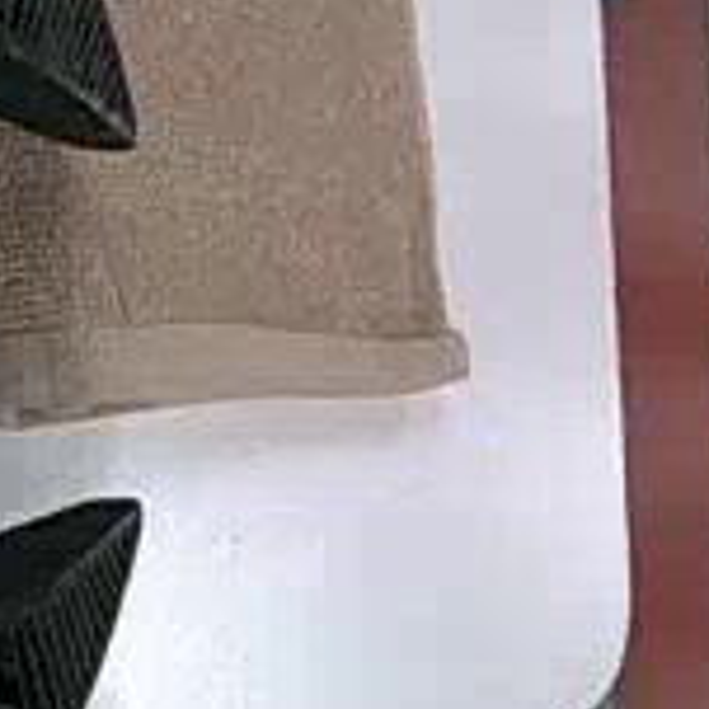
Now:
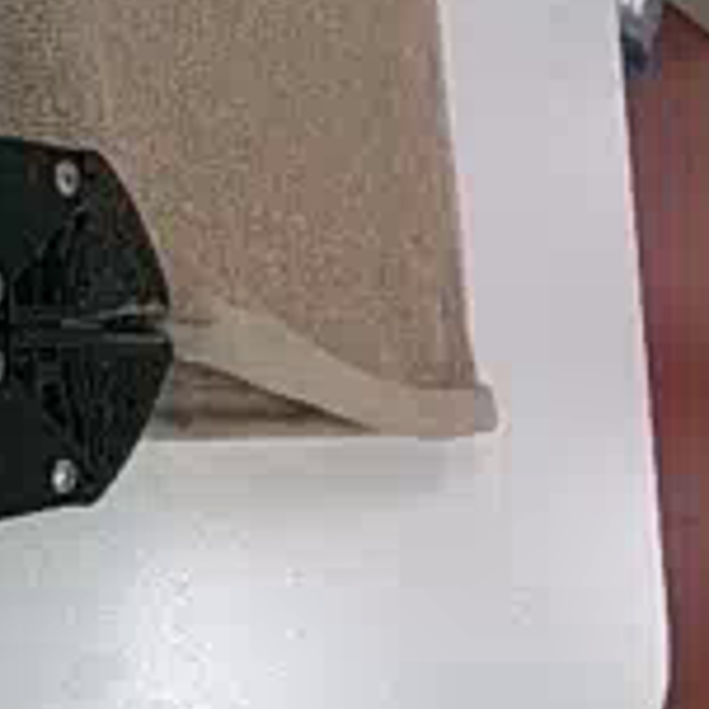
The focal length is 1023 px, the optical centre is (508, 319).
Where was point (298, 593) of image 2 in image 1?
[251, 551]
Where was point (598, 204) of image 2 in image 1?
[575, 136]
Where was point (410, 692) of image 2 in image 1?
[369, 649]
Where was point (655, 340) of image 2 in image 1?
[618, 268]
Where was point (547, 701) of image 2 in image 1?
[509, 653]
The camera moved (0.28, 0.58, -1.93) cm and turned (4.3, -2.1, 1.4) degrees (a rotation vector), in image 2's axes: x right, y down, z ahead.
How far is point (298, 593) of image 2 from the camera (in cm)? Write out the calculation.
Match in image 1: (251, 551)
Lens distortion: small
With the camera's turn undone = (251, 551) rotated by (-4.3, 2.1, -1.4) degrees = (292, 637)
Shift in y = 637 - 593 = 44 px
Pixels from centre = 637 - 319 = 318 px
Depth = (focal length * move down - pixels from centre * move ahead) / shift = (1023 * 0.58 - 318 * (-1.93)) / 44 = (593.34 - (-613.74)) / 44 = 1207.08 / 44 = 27.4 cm
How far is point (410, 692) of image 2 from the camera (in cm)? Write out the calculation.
Match in image 1: (369, 649)
Lens distortion: small
With the camera's turn undone = (369, 649) rotated by (-4.3, 2.1, -1.4) degrees = (413, 737)
Shift in y = 737 - 692 = 45 px
Pixels from centre = 737 - 319 = 418 px
Depth = (focal length * move down - pixels from centre * move ahead) / shift = (1023 * 0.58 - 418 * (-1.93)) / 45 = (593.34 - (-806.74)) / 45 = 1400.08 / 45 = 31.1 cm
